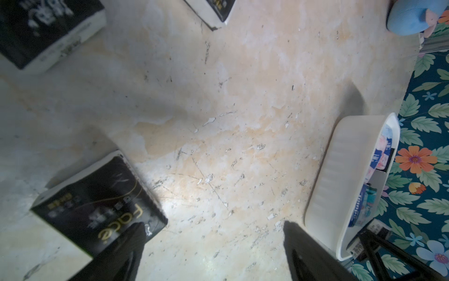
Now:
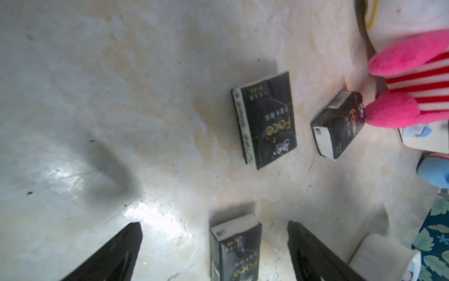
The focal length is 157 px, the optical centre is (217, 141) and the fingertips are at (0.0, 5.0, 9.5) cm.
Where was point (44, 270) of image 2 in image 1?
out of view
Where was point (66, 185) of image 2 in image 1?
out of view
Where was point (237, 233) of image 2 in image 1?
[68, 185]
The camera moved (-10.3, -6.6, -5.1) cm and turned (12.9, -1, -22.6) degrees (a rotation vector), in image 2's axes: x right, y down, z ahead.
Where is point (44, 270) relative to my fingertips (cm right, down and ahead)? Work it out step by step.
Match in image 1: out of view, so can't triangulate
Depth by eye ~ 9.7 cm
Right of the camera ~ -10.7 cm
Down from the camera ~ 7.5 cm
From the fingertips = (right, down, depth) - fingertips = (-10.7, 7.5, 9.7) - (0.0, 5.0, 9.5) = (-10.7, 2.5, 0.2) cm
Is that point where the fingertips would close? no
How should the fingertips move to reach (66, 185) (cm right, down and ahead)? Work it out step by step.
Match in image 1: out of view, so can't triangulate
Depth by eye ~ 9.3 cm
Right of the camera = (x - centre x) * depth / focal length = (66 - 217) * 9.3 / 157 = -8.9 cm
Down from the camera = (y - centre y) * depth / focal length = (185 - 141) * 9.3 / 157 = 2.6 cm
From the fingertips = (right, down, depth) - fingertips = (-8.9, 2.6, 9.3) - (0.0, 5.0, 9.5) = (-8.9, -2.4, -0.2) cm
Is that point where the fingertips would close? no
